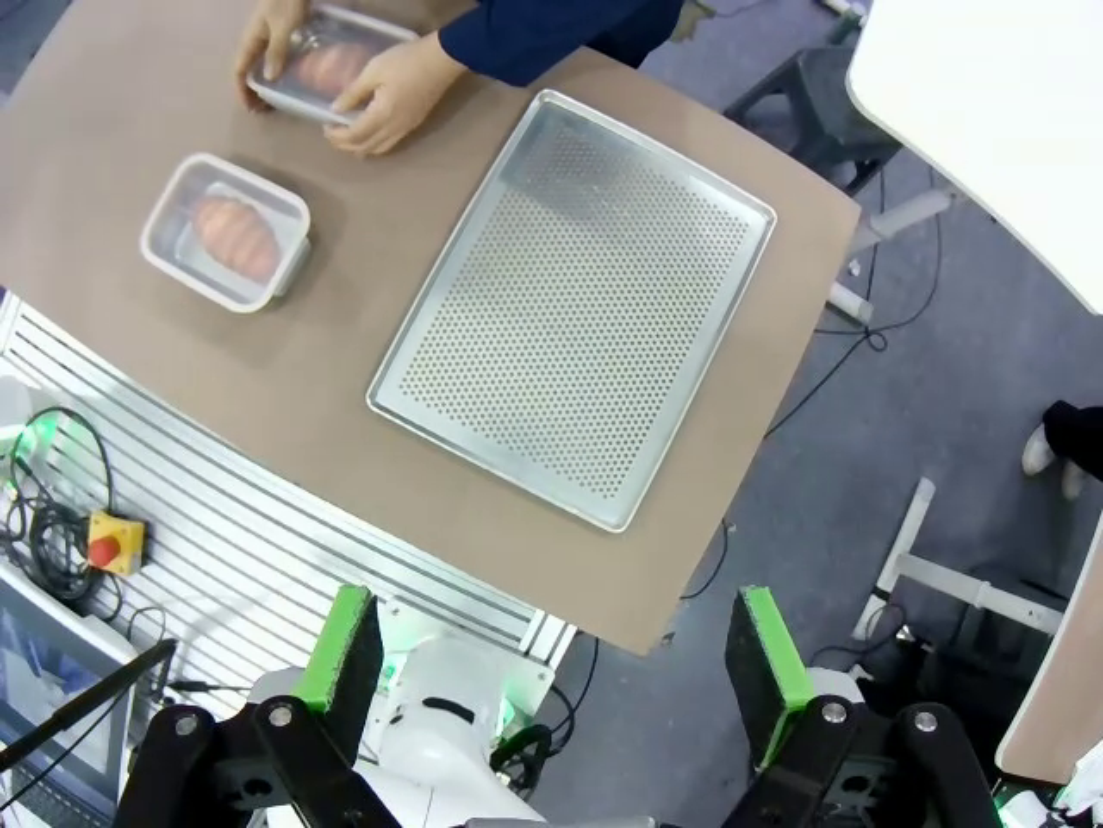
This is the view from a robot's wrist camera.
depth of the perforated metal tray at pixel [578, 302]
650 mm
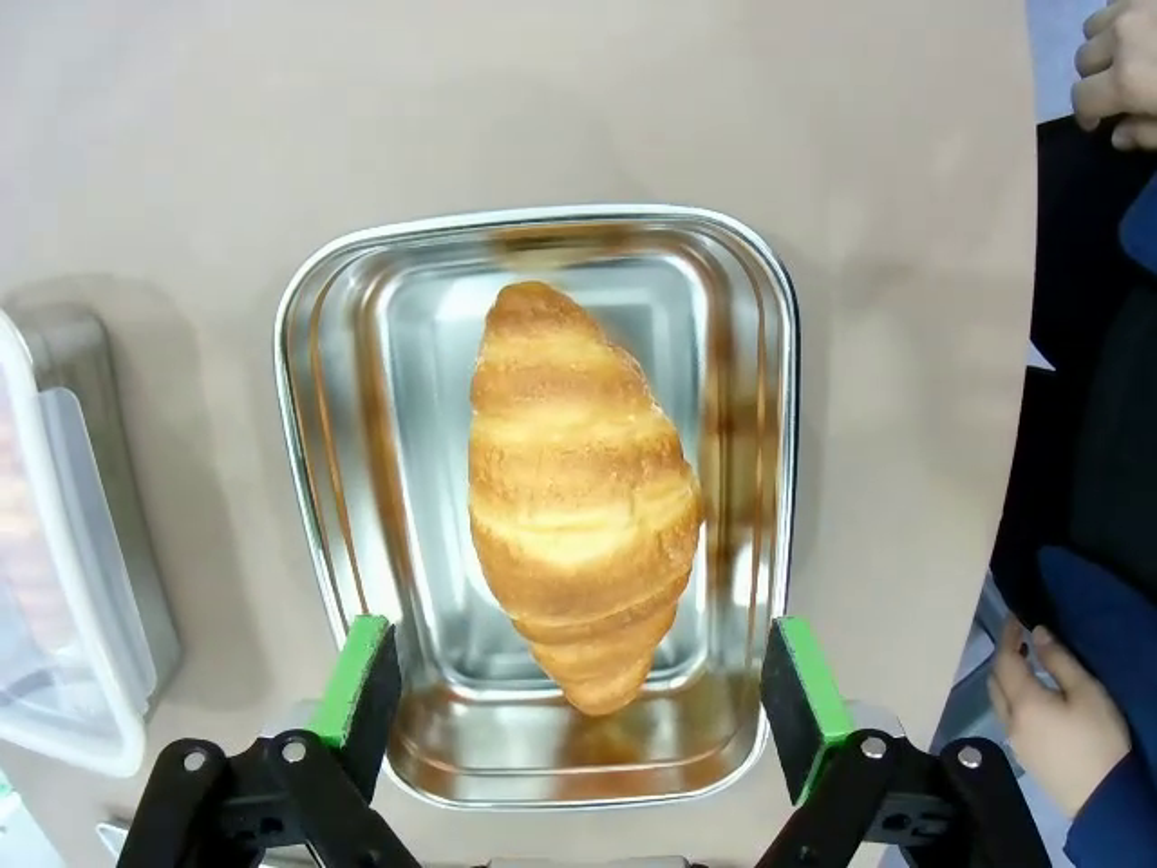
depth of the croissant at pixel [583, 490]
169 mm
